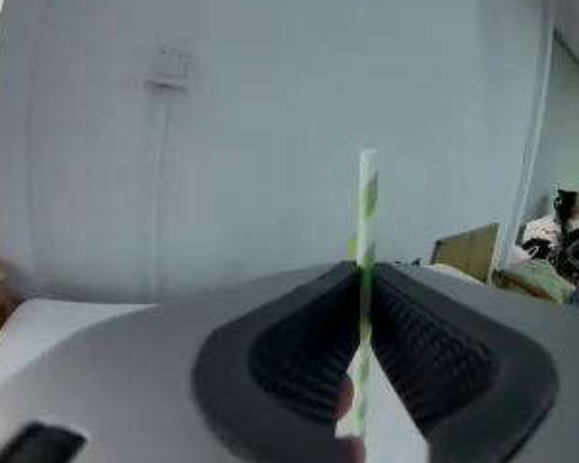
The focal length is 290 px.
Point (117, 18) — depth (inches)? 17.5 in.
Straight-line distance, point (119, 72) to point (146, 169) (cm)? 20.0 cm.
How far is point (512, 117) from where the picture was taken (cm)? 117.5 cm.
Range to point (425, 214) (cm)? 106.9 cm.
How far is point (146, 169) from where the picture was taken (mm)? 603 mm.
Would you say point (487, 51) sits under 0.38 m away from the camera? No.
